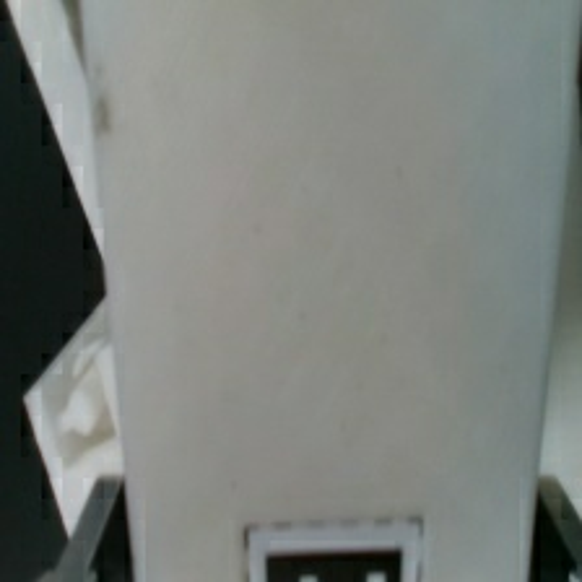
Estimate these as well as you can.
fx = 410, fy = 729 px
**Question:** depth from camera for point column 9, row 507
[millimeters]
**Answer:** 250 mm

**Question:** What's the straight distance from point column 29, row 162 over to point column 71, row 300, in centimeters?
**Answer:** 4.5 cm

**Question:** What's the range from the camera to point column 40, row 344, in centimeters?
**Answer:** 23.1 cm

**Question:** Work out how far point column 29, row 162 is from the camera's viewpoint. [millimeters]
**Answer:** 214 mm

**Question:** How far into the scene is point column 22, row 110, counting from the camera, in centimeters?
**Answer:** 21.0 cm

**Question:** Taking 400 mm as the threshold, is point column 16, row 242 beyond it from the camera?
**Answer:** no

